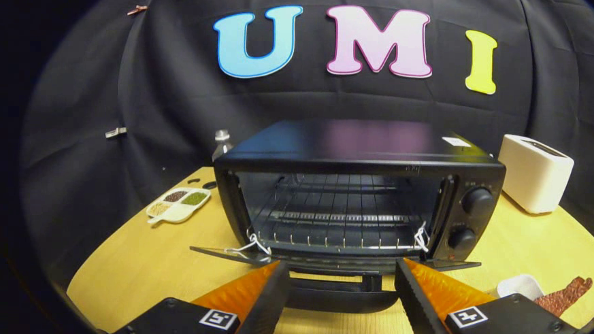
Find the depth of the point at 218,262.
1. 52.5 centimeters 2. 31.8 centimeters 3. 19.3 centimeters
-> 2
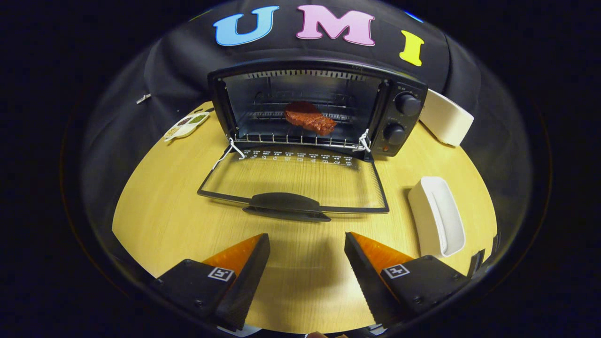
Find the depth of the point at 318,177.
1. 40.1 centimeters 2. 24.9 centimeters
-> 2
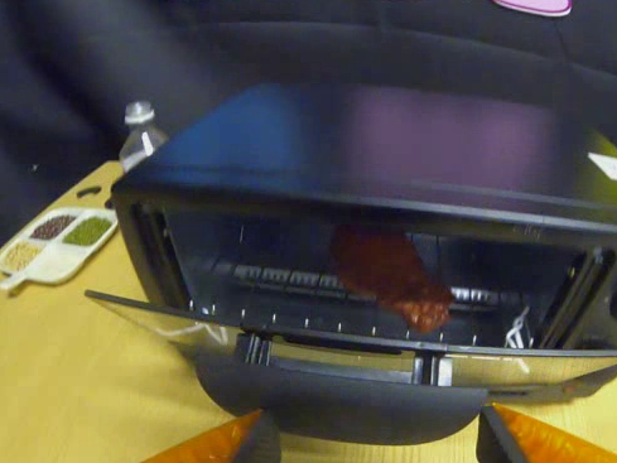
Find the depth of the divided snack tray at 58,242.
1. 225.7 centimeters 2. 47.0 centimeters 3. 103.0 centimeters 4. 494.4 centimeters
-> 2
